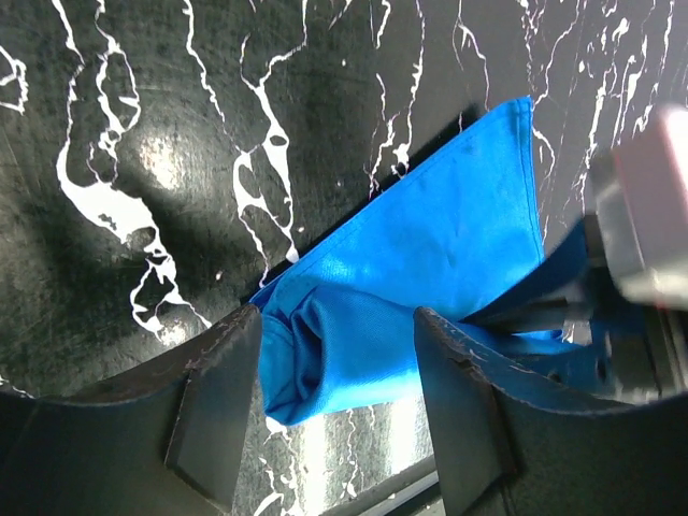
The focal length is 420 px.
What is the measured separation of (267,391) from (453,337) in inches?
3.65

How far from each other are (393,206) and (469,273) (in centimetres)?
7.5

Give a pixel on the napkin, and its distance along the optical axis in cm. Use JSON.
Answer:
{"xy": [430, 253], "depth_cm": 22.7}

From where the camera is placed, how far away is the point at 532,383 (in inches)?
3.23

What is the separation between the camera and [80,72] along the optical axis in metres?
0.12

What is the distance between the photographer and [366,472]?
0.24 metres

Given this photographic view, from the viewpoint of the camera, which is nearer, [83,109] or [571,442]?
[571,442]

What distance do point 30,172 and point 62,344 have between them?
5.6 cm

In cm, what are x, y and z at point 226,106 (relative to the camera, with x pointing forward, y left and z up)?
(14.8, 4.2, 5.5)

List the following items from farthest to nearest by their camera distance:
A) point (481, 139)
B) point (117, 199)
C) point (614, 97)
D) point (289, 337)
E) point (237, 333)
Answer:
point (614, 97), point (481, 139), point (289, 337), point (117, 199), point (237, 333)

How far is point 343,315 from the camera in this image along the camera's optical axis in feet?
0.59

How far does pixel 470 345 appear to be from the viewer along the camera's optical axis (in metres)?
0.10

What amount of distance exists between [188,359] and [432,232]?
160mm

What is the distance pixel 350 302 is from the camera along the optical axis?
0.19m

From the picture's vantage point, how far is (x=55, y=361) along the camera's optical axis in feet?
0.45

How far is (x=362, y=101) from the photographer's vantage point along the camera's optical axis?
181 millimetres

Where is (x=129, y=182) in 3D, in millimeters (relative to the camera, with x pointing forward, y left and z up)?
(136, 71, 26)

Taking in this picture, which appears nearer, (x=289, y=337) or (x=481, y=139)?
(x=289, y=337)
